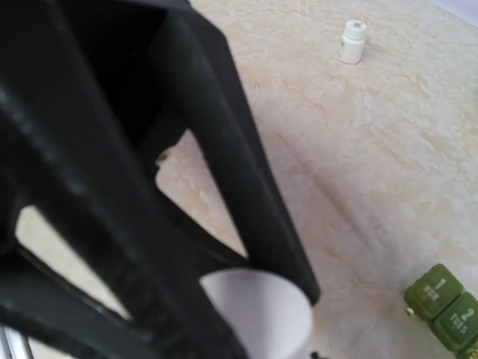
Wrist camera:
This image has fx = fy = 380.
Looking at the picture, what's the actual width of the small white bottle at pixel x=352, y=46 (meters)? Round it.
about 0.03 m
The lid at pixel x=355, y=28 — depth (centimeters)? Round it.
about 43 cm
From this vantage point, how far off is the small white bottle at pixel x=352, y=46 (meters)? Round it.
about 0.44 m
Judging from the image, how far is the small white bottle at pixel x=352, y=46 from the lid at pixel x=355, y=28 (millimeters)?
about 24 mm
